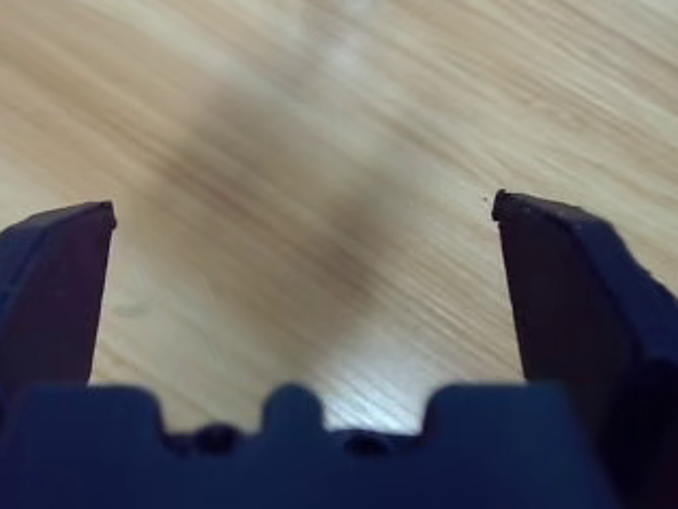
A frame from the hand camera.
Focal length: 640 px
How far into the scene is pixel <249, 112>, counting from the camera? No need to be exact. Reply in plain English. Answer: The estimated depth of pixel <249, 112> from the camera is 26 cm.
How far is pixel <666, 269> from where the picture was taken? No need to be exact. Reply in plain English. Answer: The scene depth at pixel <666, 269> is 26 cm.
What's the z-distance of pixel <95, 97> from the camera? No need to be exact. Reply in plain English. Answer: Along the camera's viewing axis, pixel <95, 97> is 25 cm out.
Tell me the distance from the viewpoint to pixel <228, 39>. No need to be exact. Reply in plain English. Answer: The distance between the lens and pixel <228, 39> is 26 cm.
